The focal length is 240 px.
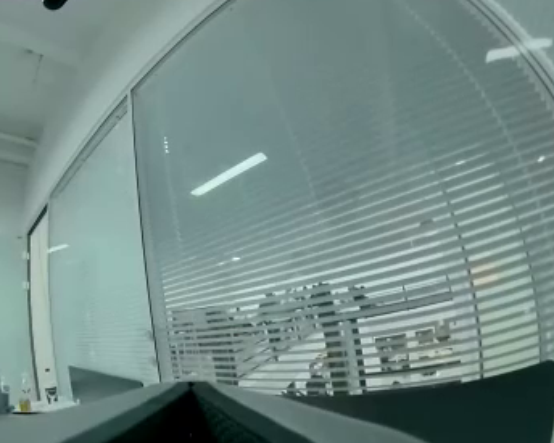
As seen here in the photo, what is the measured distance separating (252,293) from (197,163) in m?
0.427

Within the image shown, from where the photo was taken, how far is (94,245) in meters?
0.906

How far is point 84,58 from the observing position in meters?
1.456

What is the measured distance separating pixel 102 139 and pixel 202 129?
763mm

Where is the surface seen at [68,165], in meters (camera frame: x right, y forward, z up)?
(-1.266, 1.164, 0.416)

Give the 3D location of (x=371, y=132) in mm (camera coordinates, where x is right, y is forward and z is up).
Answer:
(204, 533, 187)

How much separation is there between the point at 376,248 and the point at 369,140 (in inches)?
8.75

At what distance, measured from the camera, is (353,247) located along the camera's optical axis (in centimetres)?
51.1

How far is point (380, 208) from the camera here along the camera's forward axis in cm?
50.3

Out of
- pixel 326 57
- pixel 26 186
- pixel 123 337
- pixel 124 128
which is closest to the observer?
pixel 326 57

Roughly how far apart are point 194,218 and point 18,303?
2276mm

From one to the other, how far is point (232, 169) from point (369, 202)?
1.152 ft

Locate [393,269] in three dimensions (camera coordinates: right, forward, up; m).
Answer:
(0.226, 0.472, -0.086)

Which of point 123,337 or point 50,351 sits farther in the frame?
point 50,351

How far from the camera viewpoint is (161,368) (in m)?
0.623

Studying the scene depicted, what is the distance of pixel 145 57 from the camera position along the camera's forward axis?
38.56 inches

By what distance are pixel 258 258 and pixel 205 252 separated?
16.4 cm

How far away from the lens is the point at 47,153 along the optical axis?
4.808 ft

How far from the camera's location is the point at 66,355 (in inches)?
34.86

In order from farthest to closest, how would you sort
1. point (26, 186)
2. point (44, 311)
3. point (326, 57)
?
point (26, 186) > point (44, 311) > point (326, 57)

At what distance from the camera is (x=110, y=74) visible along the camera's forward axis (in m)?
1.127

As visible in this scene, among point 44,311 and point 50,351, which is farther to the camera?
point 44,311

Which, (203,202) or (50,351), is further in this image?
(50,351)
